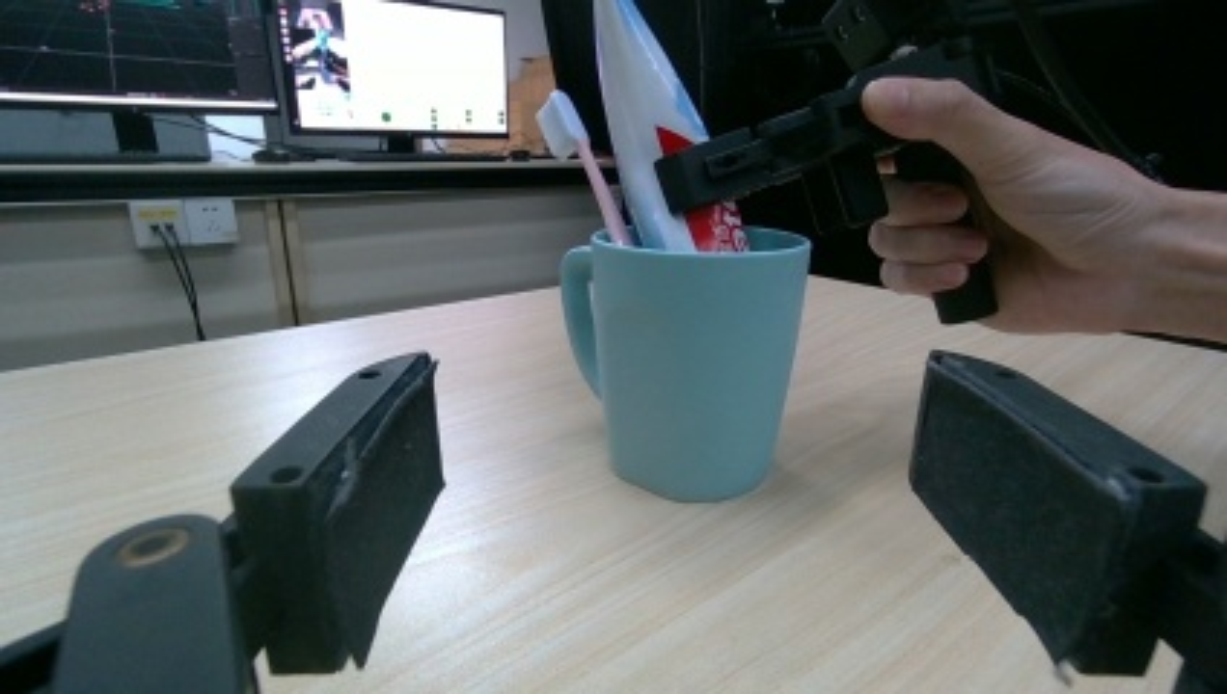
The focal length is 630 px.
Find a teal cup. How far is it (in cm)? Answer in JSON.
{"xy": [684, 319], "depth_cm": 22.1}
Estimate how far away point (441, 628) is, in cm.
18.5
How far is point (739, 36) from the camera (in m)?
1.433
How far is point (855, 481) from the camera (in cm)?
26.6
